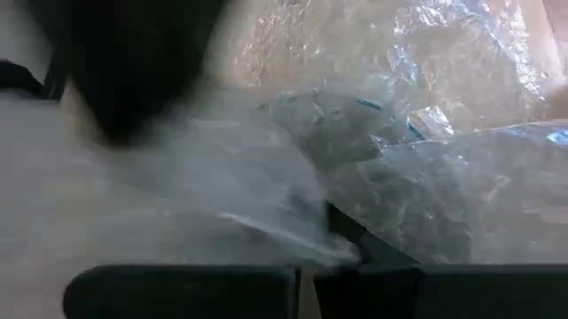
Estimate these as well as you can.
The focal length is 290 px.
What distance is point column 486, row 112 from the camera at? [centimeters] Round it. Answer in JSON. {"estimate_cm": 18}
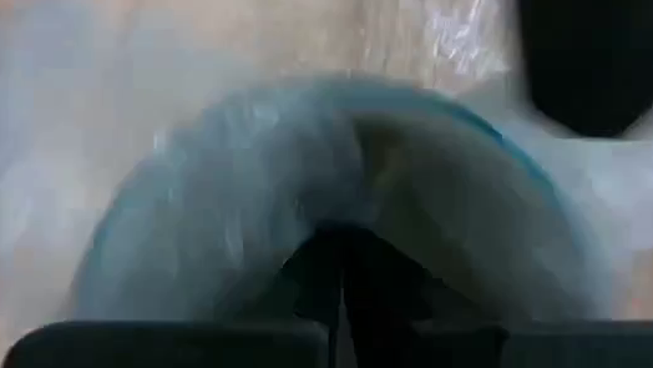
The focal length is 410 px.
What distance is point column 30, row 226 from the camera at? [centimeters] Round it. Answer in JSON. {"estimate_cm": 15}
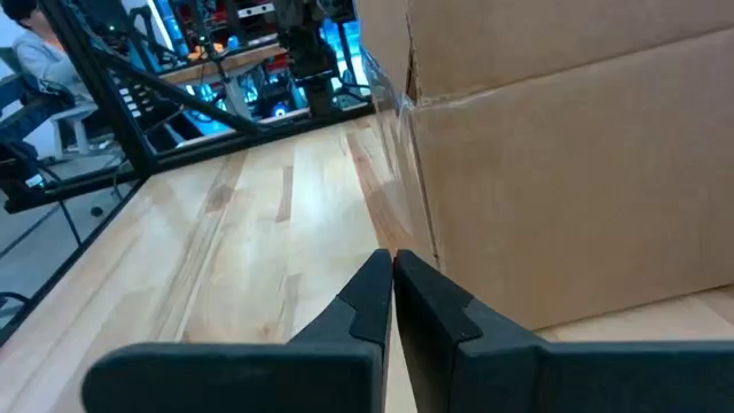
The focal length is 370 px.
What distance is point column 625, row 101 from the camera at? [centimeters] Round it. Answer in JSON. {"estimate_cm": 16}
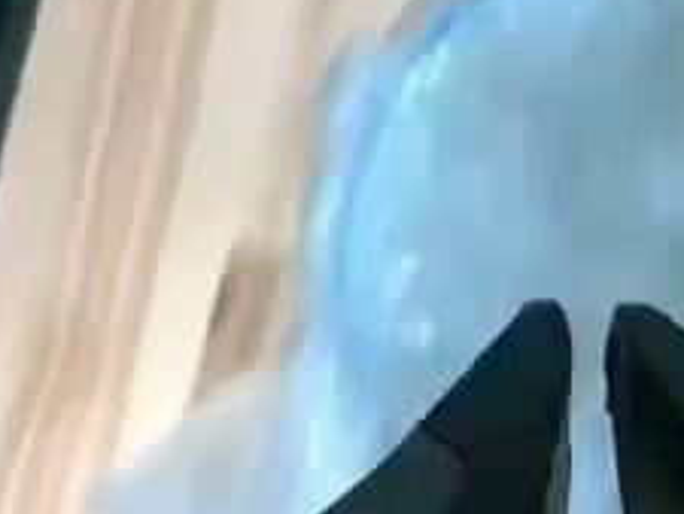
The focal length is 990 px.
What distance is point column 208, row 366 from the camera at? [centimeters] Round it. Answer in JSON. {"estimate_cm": 23}
